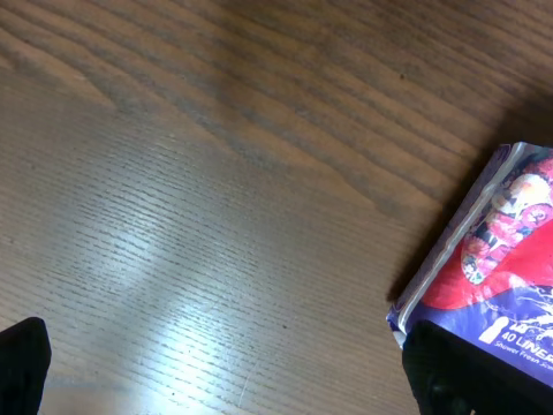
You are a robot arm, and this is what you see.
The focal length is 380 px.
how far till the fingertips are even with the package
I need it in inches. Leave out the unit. 2.8
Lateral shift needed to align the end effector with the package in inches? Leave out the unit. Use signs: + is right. +5.2
